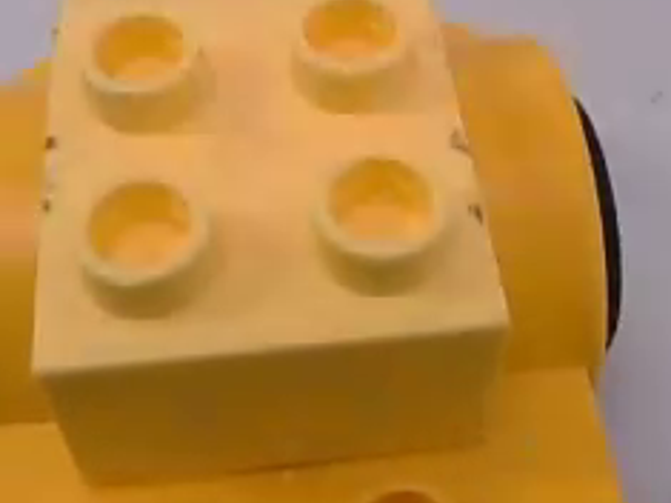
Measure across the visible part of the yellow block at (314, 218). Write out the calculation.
True span ≈ 3.1 cm
Edges: (38, 243), (482, 203)
Span in pixels = √((482 − 38)² + (243 − 203)²) = 446 px
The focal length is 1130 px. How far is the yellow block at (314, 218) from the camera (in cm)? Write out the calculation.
Depth = focal length × true span / span in pixels = 1130 × 3.1 / 446 = 7.9 cm
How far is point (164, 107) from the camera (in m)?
0.083
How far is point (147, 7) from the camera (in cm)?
8.9
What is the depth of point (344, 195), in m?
0.078
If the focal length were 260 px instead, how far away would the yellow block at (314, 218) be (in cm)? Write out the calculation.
Depth = focal length × true span / span in pixels = 260 × 3.1 / 446 = 1.8 cm
